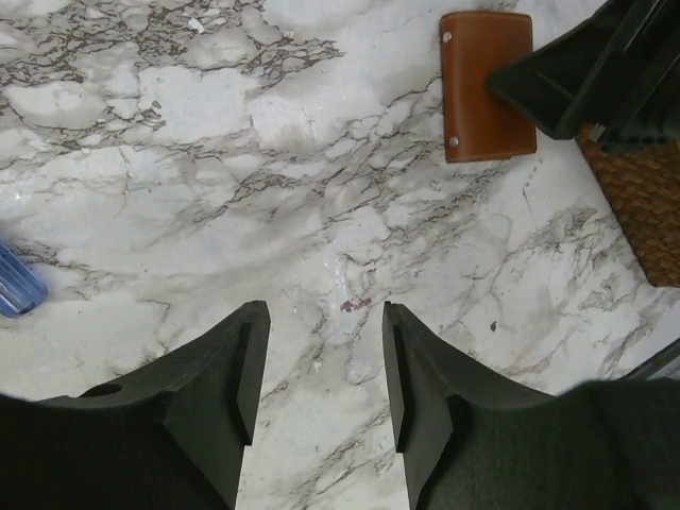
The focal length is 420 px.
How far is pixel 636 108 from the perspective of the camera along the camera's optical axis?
8.74 inches

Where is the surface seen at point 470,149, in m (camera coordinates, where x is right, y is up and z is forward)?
(0.095, 0.083, 0.311)

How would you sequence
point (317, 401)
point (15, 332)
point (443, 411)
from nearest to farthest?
point (443, 411) < point (15, 332) < point (317, 401)

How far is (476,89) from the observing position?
0.303 meters

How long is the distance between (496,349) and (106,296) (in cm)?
31.5

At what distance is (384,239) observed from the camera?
12.04 inches

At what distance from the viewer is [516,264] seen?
37.6 cm

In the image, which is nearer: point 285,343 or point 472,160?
point 285,343

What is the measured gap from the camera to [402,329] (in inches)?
4.57

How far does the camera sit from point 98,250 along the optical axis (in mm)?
223

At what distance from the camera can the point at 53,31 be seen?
0.201 metres

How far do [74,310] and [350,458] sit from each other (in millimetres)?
218

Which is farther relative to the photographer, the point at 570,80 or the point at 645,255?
the point at 645,255

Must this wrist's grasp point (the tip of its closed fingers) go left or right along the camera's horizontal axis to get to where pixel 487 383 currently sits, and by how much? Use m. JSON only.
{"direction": "right", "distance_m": 0.033}

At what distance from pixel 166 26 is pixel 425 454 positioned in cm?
24.4

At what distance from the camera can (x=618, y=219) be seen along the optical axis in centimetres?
43.2

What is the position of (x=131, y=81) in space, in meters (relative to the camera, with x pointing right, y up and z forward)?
(-0.113, 0.095, 0.219)

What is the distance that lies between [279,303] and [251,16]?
17.5cm

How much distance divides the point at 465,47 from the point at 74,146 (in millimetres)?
258

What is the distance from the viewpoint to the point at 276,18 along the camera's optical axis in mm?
249

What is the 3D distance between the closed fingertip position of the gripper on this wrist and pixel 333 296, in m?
0.144

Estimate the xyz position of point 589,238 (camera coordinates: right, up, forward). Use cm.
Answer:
(25.0, 2.2, 42.0)

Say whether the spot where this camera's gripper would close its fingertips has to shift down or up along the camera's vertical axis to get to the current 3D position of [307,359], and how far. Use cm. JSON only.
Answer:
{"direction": "down", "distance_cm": 5.0}

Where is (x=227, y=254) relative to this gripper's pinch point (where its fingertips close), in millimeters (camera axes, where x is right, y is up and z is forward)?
(-64, 22, 106)

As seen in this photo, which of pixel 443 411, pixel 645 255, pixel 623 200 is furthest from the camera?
pixel 645 255

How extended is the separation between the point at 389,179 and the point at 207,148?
0.127 m

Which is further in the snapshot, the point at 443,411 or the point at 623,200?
the point at 623,200
